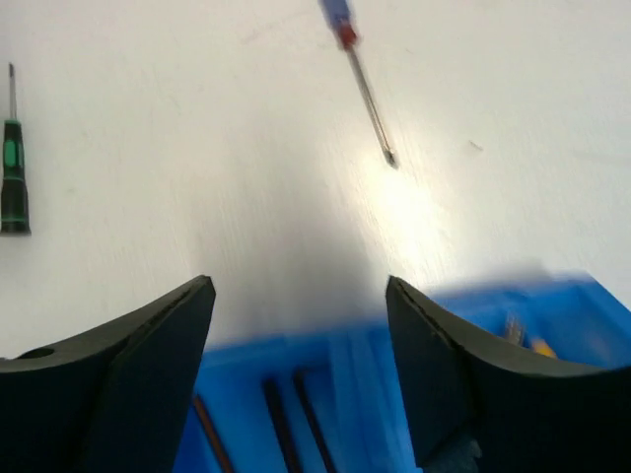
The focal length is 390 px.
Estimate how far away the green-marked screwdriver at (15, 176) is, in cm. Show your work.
Physical span: about 13.1 cm
Edge pixels: (15, 84), (15, 234)
Span in pixels = 234 - 84 = 150 px
Depth = focal length * physical span / span in pixels = 390 * 13.1 / 150 = 34.1 cm
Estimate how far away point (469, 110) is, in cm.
29.1
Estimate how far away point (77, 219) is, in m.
0.324
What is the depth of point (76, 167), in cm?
32.4
